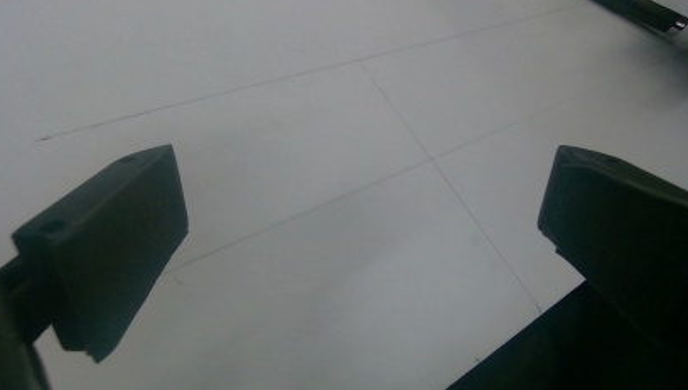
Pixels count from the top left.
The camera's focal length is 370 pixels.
Input: Can you tell me which is farther away, the surface at 597,304 or the surface at 597,222?
Output: The surface at 597,304.
Input: Which one is closer up, the surface at 521,262 or the surface at 88,151?
Output: The surface at 88,151.
Input: I want to know how far the surface at 230,179 is from the camera. Use millimeters.
Output: 197 mm.
Input: Of the surface at 655,196 and the surface at 102,122, is the latter farther from the camera? Write 1 for yes and 0 for no.
Output: 1
Input: Estimate how far the surface at 230,179 lies from the surface at 88,151 in the physical scene. Use millimeters.
Output: 72 mm.
